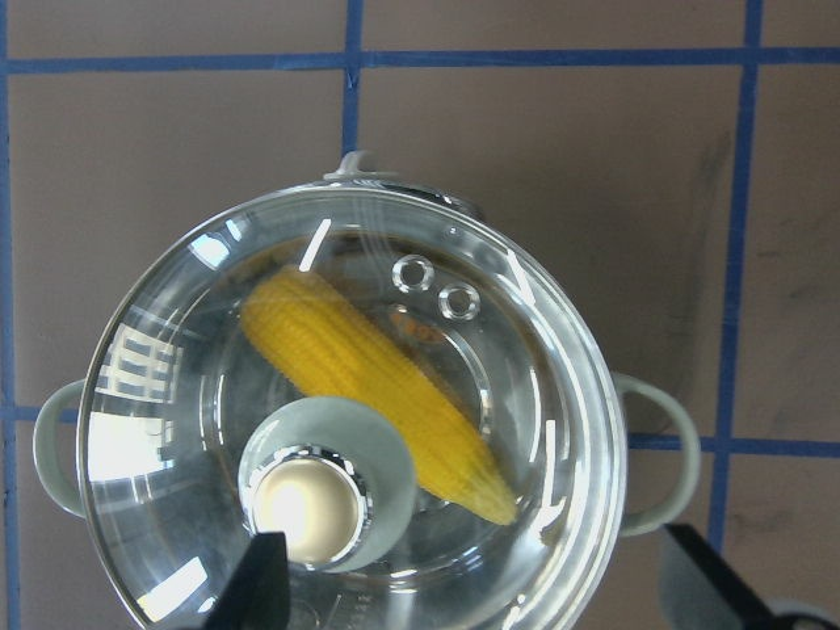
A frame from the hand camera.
Sideways adjustment for the pot handle seen at x=57, y=484, in mm? Answer in JSON. Positive means right.
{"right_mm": -193}

Which gripper-frame move puts the fingers right at the corn seen at x=307, y=331, in mm? Answer in JSON. Count right and up and forward as positive.
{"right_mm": -70, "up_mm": 37, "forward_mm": 148}

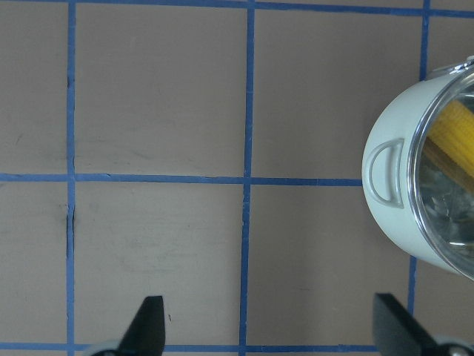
Sideways adjustment for the pot handle seen at x=394, y=202, in mm? Answer in JSON. Count right as positive.
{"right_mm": 153}

Which gripper-frame move puts the fingers right at the lid seen at x=441, y=150, in mm? Answer in JSON. Positive means right and up and forward.
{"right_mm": 233, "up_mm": 65, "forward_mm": 261}

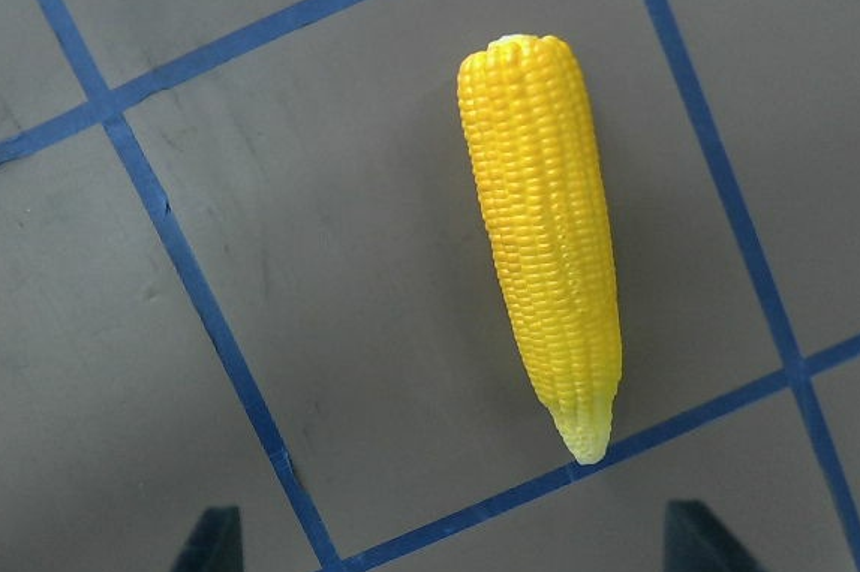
Sideways adjustment for the corn seen at x=525, y=101, in mm? Answer in JSON. Positive means right.
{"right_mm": 38}

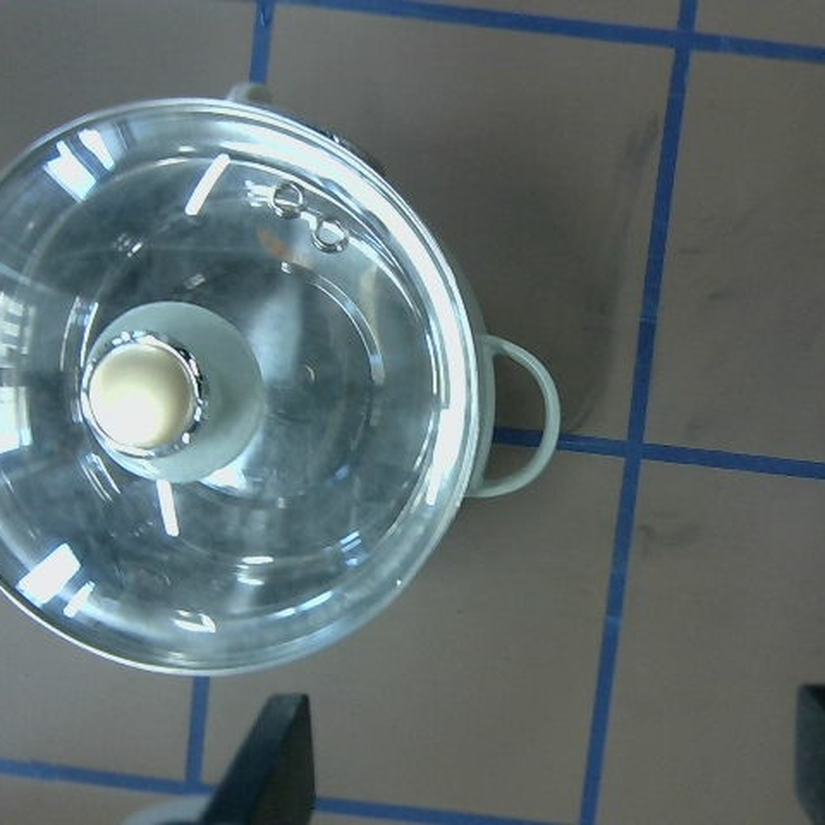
Sideways adjustment for the pot handle seen at x=509, y=351, in mm? Answer in JSON. Positive means right.
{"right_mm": -3}

